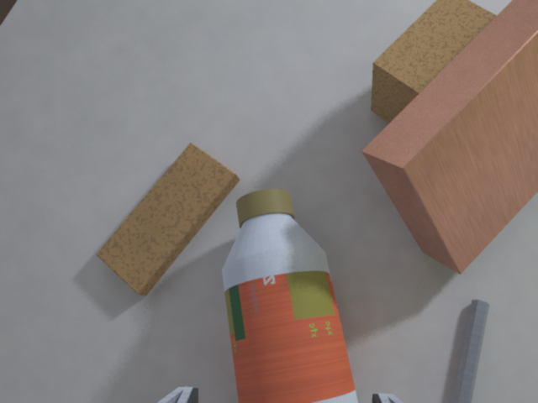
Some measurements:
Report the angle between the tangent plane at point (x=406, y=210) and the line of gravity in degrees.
0

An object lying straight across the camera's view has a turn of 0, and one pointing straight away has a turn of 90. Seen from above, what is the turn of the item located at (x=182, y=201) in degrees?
51

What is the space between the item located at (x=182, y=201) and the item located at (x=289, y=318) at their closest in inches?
1

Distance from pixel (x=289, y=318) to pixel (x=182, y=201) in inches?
4

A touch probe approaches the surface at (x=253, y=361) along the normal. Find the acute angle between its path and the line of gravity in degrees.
27

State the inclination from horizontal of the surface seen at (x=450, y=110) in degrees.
33

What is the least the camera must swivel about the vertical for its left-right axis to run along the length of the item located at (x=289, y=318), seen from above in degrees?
80

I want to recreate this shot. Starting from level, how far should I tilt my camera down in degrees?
68

